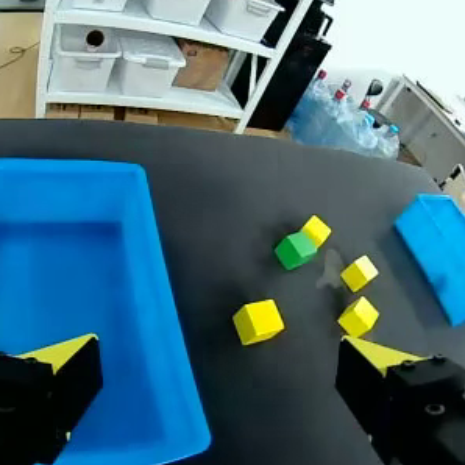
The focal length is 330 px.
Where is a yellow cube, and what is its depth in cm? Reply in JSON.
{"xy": [256, 322], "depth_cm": 27.1}
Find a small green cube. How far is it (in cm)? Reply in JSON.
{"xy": [298, 248], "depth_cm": 35.0}
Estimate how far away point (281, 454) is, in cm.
22.4
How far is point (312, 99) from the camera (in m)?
1.832
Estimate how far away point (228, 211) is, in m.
0.383
